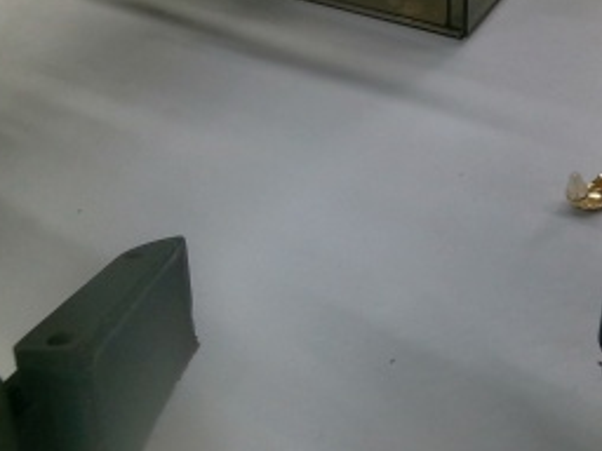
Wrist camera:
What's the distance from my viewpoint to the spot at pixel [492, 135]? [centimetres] approximately 17.3 centimetres
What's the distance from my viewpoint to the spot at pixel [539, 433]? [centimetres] approximately 11.6 centimetres
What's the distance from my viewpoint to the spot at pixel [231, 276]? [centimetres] approximately 16.5 centimetres
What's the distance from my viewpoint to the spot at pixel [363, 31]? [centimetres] approximately 22.4 centimetres
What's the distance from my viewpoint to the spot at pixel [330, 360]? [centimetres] approximately 14.0 centimetres
